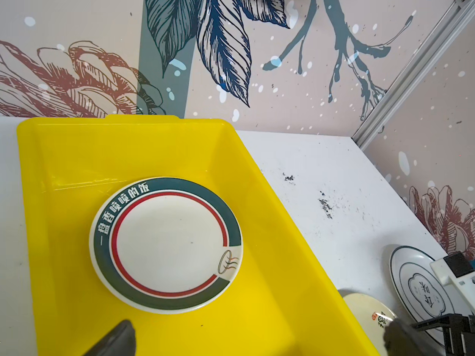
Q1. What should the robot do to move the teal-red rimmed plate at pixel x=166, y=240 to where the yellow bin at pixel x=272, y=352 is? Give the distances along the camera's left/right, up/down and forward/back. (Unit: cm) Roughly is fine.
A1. Right: 13 cm; down: 12 cm; back: 2 cm.

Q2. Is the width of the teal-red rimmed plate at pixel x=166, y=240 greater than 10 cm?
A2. Yes.

